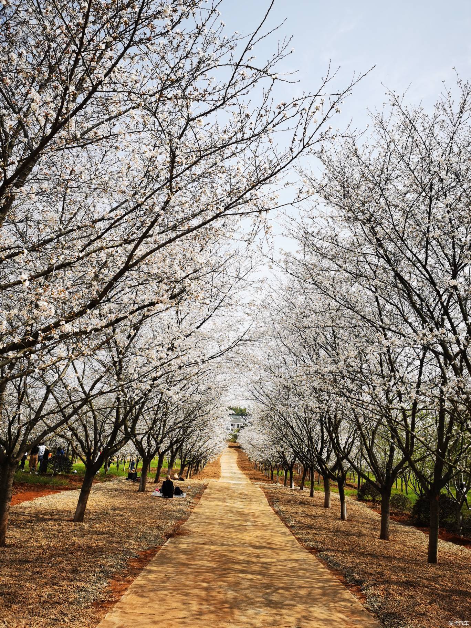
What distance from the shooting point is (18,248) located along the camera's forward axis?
4.66 metres

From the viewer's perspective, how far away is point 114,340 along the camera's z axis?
8719 mm

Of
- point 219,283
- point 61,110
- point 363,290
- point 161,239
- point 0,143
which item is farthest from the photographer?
point 363,290

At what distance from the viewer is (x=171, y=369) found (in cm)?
780

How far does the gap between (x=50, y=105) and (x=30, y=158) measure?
604 mm

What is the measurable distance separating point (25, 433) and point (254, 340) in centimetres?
481

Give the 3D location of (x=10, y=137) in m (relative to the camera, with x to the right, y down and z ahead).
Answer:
(-2.10, -1.65, 3.79)

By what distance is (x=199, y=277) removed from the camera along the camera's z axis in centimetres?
570

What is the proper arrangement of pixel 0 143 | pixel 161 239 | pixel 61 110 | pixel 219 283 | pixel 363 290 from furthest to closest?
pixel 363 290 > pixel 219 283 > pixel 161 239 > pixel 0 143 > pixel 61 110

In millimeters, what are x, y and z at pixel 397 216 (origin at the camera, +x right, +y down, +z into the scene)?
(3081, -1852, 7711)

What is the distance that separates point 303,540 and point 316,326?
525 cm

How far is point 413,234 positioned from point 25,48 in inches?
252

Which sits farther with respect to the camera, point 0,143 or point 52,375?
point 52,375

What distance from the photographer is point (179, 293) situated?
5.34 metres

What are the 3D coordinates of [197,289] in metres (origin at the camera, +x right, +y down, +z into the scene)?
(-0.51, -0.32, 5.41)

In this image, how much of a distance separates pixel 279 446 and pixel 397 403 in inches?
619

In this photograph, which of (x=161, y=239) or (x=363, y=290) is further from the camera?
(x=363, y=290)

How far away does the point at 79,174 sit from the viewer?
4234mm

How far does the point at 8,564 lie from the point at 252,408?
2684 centimetres

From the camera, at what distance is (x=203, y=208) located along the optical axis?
14.6 ft

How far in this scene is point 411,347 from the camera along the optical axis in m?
8.46

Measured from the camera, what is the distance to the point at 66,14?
364cm

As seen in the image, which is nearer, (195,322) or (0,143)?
(0,143)
